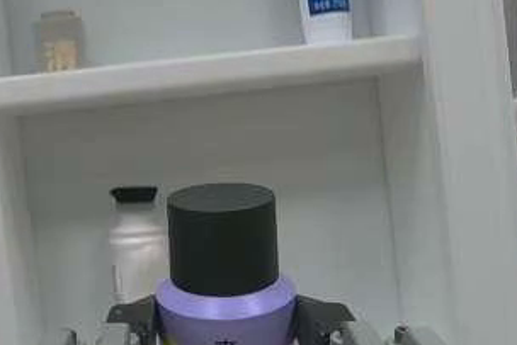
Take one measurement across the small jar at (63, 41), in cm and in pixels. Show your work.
Physical span ≈ 2.8 cm
Opposite edges: (38, 41), (82, 41)
Span in pixels = 82 - 38 = 44 px
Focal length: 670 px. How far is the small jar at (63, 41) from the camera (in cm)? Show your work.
Depth = focal length · physical span / span in pixels = 670 · 2.8 / 44 = 42.6 cm
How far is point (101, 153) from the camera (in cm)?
49.4
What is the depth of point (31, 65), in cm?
48.6
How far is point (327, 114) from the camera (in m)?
0.50
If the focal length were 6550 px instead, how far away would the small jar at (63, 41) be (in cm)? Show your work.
Depth = focal length · physical span / span in pixels = 6550 · 2.8 / 44 = 416.8 cm
